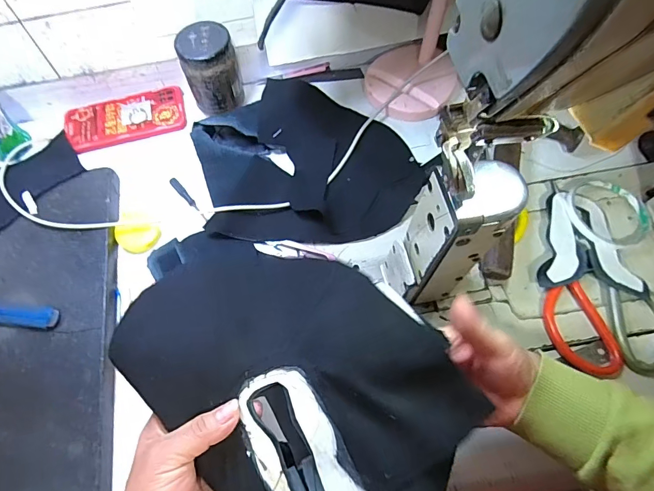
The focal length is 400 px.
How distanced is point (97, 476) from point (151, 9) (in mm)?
501

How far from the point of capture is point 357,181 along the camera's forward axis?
47.4 centimetres

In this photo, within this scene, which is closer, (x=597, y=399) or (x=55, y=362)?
(x=597, y=399)

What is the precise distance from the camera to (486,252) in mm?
414

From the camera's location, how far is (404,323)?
25.7 centimetres

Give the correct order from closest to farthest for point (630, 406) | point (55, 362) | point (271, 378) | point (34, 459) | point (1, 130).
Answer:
point (271, 378) → point (630, 406) → point (34, 459) → point (55, 362) → point (1, 130)

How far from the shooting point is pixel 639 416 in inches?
11.20

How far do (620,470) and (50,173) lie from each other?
0.604 metres

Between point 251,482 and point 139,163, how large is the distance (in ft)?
1.294

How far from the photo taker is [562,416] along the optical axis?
294 mm

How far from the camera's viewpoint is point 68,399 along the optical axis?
0.343 meters

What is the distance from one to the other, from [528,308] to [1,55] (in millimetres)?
679

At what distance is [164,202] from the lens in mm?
461

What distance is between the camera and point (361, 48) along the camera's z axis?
0.551 meters

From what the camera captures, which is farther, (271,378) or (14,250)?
(14,250)

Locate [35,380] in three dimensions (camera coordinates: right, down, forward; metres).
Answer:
(-0.277, 0.129, 0.350)

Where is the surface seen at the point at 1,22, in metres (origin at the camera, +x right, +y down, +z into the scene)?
(-0.376, -0.257, 0.422)

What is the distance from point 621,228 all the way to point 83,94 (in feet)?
2.240

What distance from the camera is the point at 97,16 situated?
44.7cm

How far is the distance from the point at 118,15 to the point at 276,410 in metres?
0.485

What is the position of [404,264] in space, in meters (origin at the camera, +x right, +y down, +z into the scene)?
(0.068, 0.017, 0.363)

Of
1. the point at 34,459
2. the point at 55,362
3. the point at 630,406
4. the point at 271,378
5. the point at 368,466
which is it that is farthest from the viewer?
the point at 55,362
